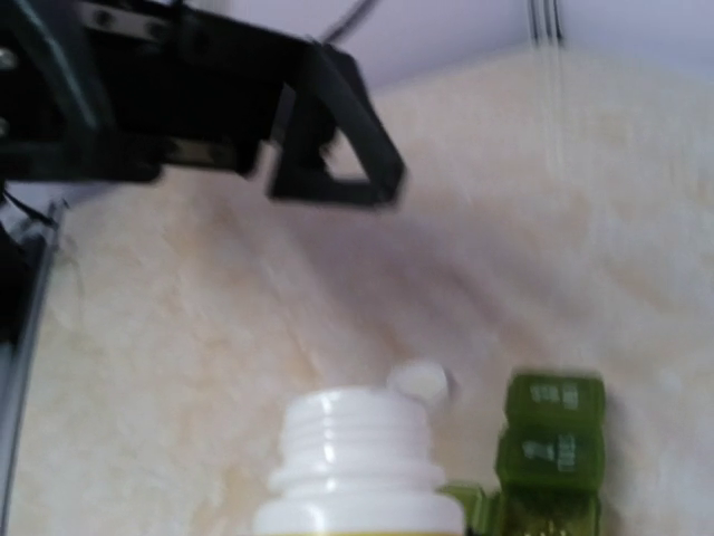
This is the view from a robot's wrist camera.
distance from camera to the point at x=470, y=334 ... 31 cm
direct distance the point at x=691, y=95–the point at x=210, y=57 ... 52 cm
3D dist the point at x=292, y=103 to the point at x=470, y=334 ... 16 cm
